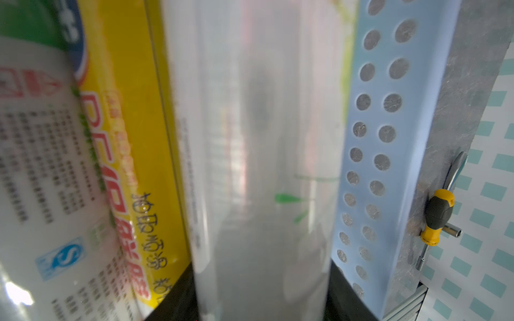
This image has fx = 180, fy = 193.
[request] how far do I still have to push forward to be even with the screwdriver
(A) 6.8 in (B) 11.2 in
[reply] A
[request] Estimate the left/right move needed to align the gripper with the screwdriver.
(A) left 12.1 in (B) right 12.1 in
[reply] B
